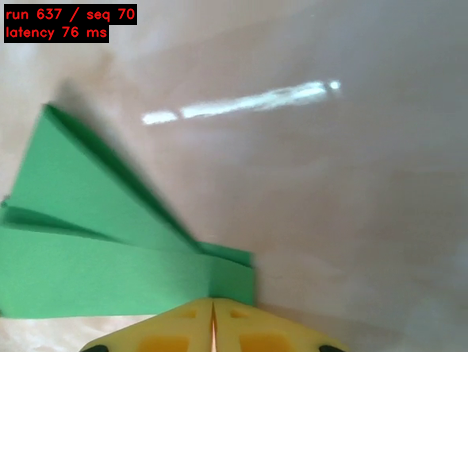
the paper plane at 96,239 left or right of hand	left
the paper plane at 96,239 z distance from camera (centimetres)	10.0
